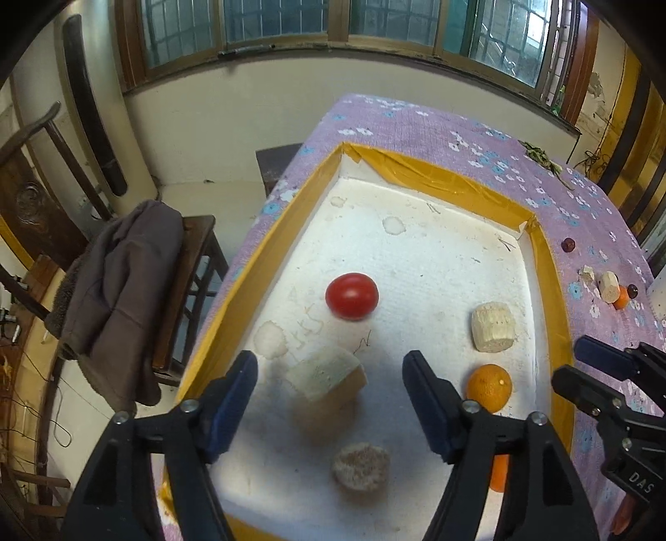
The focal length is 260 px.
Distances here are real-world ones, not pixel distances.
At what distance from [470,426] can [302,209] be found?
0.578 ft

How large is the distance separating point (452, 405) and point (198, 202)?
67.33 inches

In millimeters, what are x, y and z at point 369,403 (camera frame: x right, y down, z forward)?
(24, 69, 139)

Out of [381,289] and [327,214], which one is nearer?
[381,289]

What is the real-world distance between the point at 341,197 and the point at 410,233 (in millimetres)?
74

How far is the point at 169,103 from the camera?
3.261 feet

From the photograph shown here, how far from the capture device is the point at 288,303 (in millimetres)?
171

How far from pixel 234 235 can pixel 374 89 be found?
3.338 feet

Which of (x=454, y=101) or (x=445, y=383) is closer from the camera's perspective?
(x=445, y=383)

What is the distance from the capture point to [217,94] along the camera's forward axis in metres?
0.983

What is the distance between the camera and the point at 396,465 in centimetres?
11.7

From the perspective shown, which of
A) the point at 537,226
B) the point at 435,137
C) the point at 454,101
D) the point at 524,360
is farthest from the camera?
the point at 454,101

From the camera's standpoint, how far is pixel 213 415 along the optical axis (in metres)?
0.067

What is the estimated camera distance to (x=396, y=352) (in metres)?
0.158

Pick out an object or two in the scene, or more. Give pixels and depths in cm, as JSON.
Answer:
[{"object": "pale wedge", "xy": [327, 372], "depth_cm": 11.9}, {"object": "red tomato", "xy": [352, 295], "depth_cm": 15.1}, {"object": "brown coat", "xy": [121, 291], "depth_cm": 41.0}]

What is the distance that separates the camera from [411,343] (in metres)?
0.162

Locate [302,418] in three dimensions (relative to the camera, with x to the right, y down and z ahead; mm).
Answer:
(-15, 75, 132)

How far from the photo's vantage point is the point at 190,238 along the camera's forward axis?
1.911 feet
